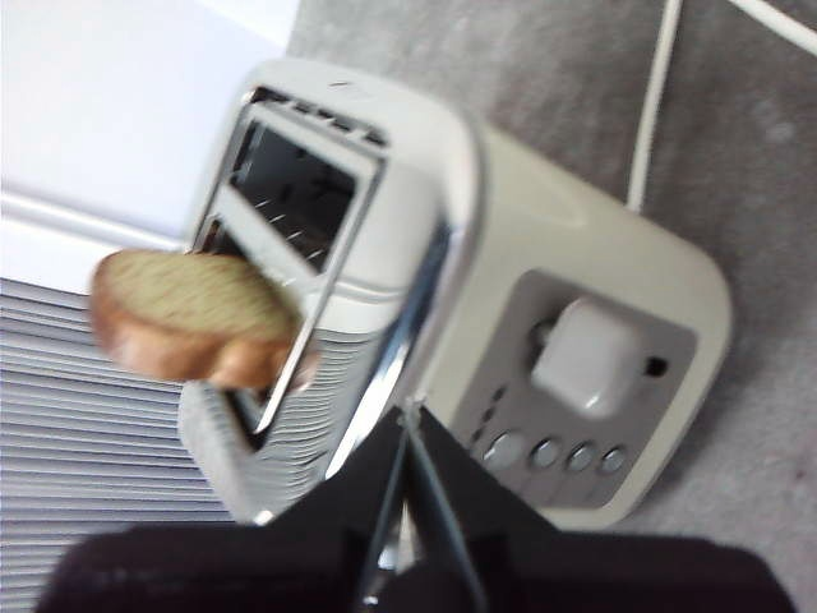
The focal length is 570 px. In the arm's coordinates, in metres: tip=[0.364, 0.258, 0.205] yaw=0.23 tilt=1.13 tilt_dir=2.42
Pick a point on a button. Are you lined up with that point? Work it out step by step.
Button: at (587, 359)
Spot straight below the gripper: (760, 497)
Error right in the picture ≈ 0.015 m (as if seen from straight overhead; perspective puts the point's pixel left of the landing spot)
Error up in the picture ≈ 0.022 m
Picture right, in the arm's axes = (cos(yaw), sin(yaw)) = (cos(0.23), sin(0.23)) = (0.974, 0.228)
Picture up, in the arm's axes = (-sin(yaw), cos(yaw)) = (-0.228, 0.974)
Move = error right * picture right + error up * picture up = 0.015 * (0.974, 0.228) + 0.022 * (-0.228, 0.974) = (0.010, 0.025) m
Goal = tip + move = (0.364, 0.258) + (0.010, 0.025) = (0.374, 0.283) m
Length of the move = sqrt(0.010^2 + 0.025^2) = 0.027 m
Lined up (within 0.02 m)? 0.027 >= 0.02, so no
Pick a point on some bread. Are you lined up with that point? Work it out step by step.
Bread: at (193, 314)
Spot straight below the gripper: (760, 497)
Error right in the picture ≈ -0.108 m
Error up in the picture ≈ 0.057 m
Picture right, in the arm's axes = (cos(yaw), sin(yaw)) = (cos(0.23), sin(0.23)) = (0.974, 0.228)
Picture up, in the arm's axes = (-sin(yaw), cos(yaw)) = (-0.228, 0.974)
Move = error right * picture right + error up * picture up = -0.108 * (0.974, 0.228) + 0.057 * (-0.228, 0.974) = (-0.118, 0.031) m
Goal = tip + move = (0.364, 0.258) + (-0.118, 0.031) = (0.246, 0.289) m
Length of the move = sqrt((-0.118)^2 + 0.031^2) = 0.122 m
Lined up (within 0.02 m)? 0.122 >= 0.02, so no
